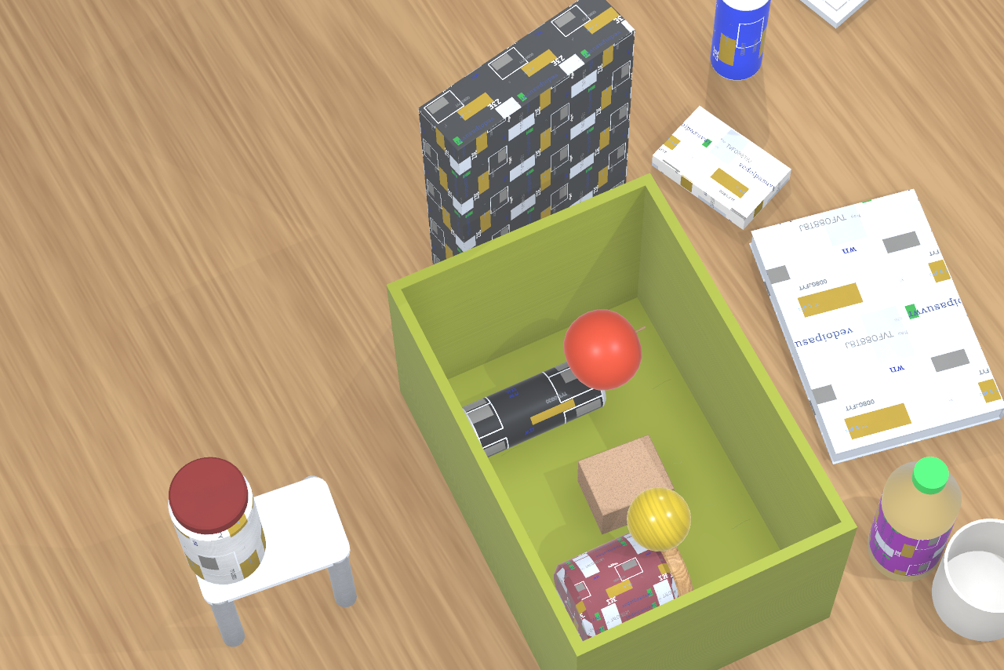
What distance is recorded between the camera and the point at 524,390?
87.19 inches

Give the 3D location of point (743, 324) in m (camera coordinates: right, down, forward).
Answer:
(0.235, -0.010, 2.303)

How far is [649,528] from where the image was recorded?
2.070m

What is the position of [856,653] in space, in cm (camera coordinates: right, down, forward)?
(32.2, 28.9, 215.1)

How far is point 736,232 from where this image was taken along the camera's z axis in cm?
234.9

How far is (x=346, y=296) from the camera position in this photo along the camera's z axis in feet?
7.626

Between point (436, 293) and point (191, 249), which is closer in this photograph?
point (436, 293)

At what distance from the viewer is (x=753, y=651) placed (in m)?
2.149

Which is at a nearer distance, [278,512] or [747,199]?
[278,512]

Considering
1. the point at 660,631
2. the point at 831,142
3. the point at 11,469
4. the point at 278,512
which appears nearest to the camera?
the point at 660,631

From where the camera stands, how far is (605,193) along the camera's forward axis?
2118mm

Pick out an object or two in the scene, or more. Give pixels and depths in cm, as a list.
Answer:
- book (875, 326): 227.0 cm

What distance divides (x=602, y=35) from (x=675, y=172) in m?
0.282

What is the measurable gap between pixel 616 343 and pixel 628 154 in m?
0.303

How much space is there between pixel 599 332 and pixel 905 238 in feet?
1.166

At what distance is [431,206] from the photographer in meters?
2.227

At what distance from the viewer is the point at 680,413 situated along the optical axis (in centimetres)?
225.8

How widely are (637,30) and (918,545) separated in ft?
2.158
